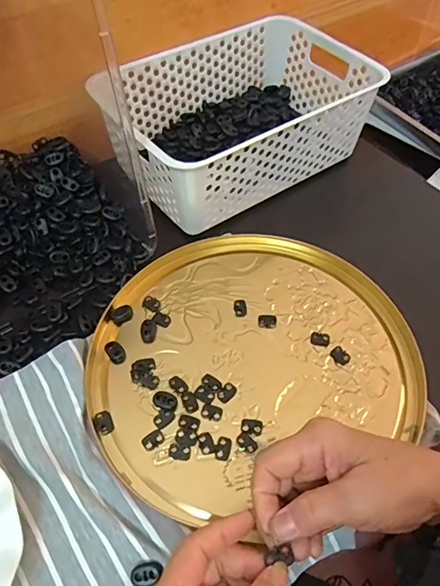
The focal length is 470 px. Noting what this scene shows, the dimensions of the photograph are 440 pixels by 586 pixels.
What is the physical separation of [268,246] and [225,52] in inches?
11.55

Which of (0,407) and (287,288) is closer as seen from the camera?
(0,407)

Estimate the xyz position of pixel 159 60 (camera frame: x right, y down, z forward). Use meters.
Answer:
(-0.075, -0.286, 0.574)

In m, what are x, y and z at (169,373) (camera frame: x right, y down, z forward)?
(-0.046, 0.073, 0.427)

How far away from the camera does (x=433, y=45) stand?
971 millimetres

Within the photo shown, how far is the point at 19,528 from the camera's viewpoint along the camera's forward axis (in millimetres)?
339

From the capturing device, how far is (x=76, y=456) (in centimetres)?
38.3

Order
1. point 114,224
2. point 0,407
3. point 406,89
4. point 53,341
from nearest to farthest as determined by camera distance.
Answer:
point 0,407, point 53,341, point 114,224, point 406,89

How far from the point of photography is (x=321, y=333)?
45.2cm

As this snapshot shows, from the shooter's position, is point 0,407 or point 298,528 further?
point 0,407

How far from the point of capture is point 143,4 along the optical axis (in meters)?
0.527

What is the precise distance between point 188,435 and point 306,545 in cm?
13.5

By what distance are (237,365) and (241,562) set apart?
0.581 ft

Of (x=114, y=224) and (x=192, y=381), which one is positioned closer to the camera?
(x=192, y=381)

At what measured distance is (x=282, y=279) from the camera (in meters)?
0.494

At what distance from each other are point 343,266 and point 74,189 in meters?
0.301

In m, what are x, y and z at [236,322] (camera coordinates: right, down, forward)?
(0.017, 0.029, 0.461)

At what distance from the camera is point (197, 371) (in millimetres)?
429

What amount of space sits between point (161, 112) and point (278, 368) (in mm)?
383

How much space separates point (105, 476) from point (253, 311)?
0.666ft

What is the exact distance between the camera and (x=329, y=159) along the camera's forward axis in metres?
0.599

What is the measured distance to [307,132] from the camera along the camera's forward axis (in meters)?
0.522

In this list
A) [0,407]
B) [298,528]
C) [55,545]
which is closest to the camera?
[298,528]
